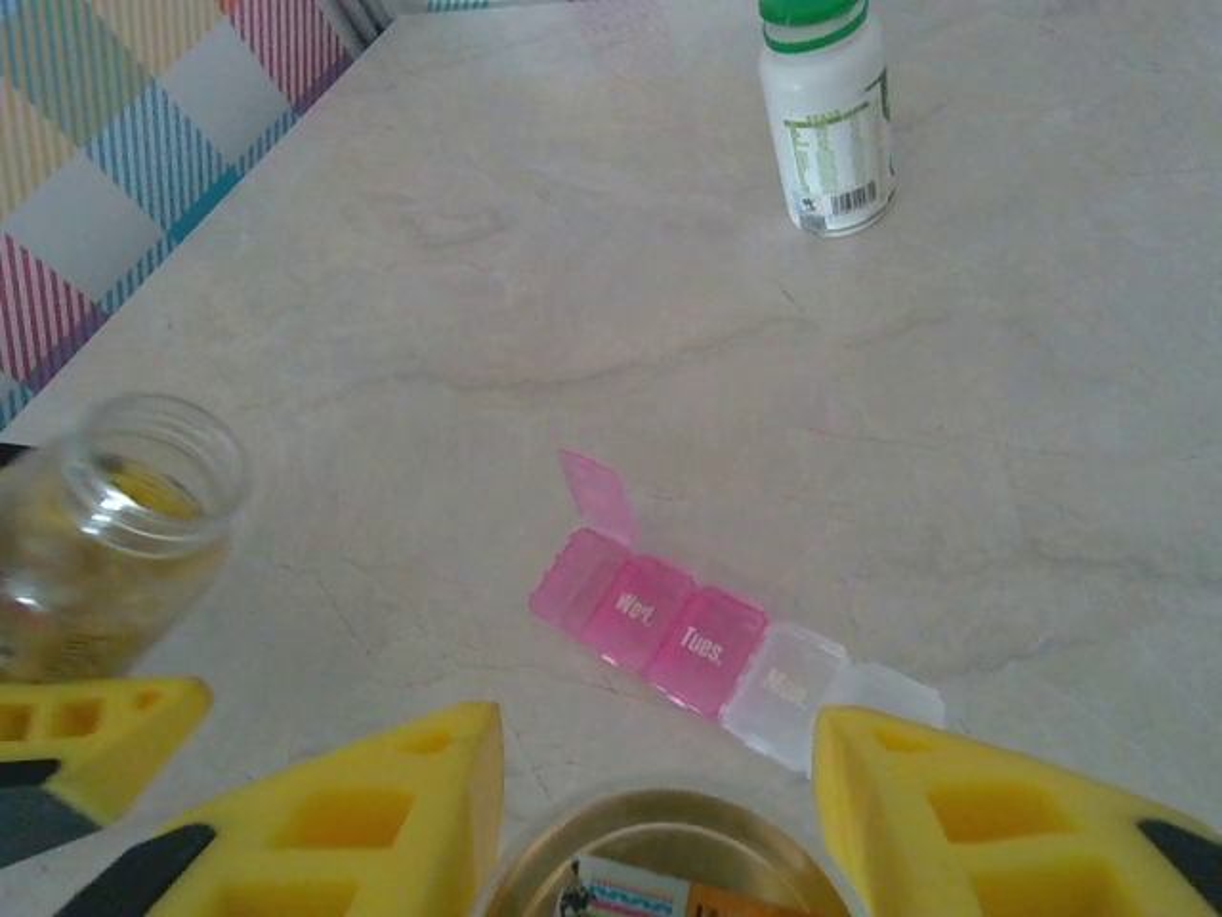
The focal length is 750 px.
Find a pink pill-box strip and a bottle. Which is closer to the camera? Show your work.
Pink pill-box strip: pixel (753, 673), depth ≈ 23.8 cm
Bottle: pixel (821, 58), depth ≈ 28.6 cm
Comparison: 23.8 < 28.6
Closer: pink pill-box strip
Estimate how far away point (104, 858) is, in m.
0.31
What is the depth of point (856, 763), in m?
0.07
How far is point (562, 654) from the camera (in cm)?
29.0
